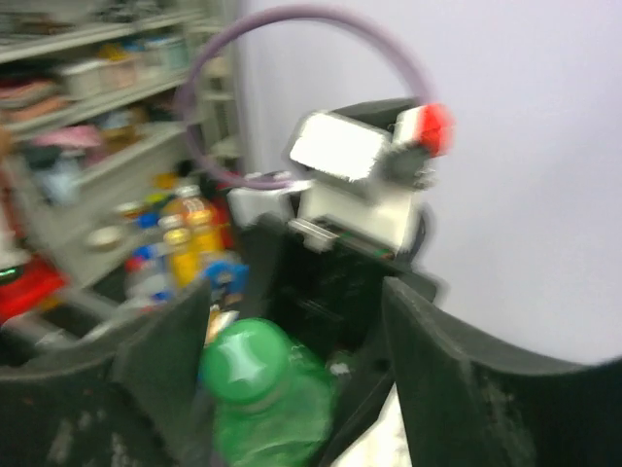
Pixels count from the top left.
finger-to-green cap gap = 3.7 cm
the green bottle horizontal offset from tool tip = 0.8 cm to the left
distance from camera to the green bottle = 12.9 cm
